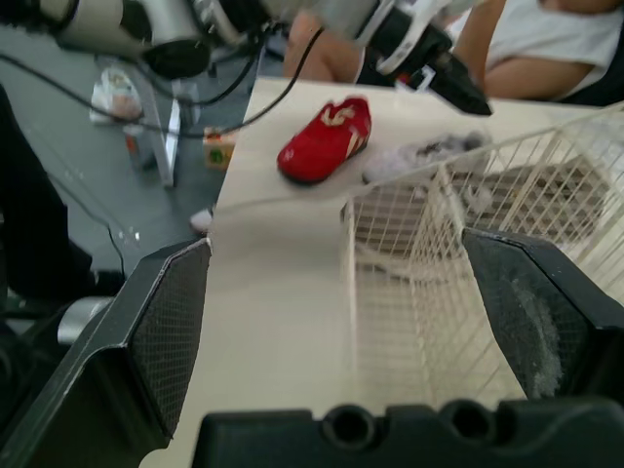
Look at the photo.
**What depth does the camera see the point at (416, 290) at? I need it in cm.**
approx. 37.2 cm

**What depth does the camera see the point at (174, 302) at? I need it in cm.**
approx. 7.6 cm

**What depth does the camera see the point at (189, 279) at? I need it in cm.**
approx. 8.6 cm

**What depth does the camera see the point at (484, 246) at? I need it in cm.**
approx. 9.2 cm

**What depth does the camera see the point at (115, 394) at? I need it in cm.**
approx. 6.1 cm

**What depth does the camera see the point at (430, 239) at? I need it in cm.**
approx. 32.9 cm

